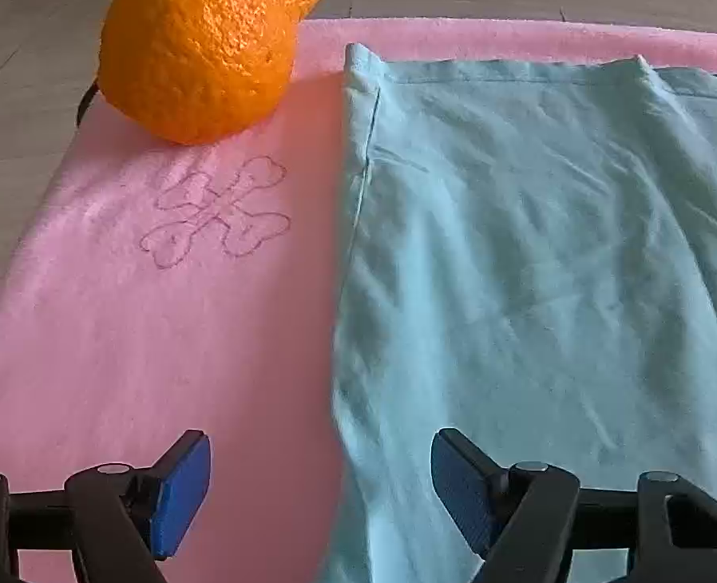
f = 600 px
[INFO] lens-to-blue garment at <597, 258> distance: 8.7 inches.
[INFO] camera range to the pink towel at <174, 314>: 8.9 inches.
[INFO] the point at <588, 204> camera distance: 9.5 inches.
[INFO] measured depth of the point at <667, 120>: 10.6 inches.
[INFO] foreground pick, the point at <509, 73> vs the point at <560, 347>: The point at <560, 347>.
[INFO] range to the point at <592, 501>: 3.6 inches.
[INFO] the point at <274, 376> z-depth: 8.1 inches.
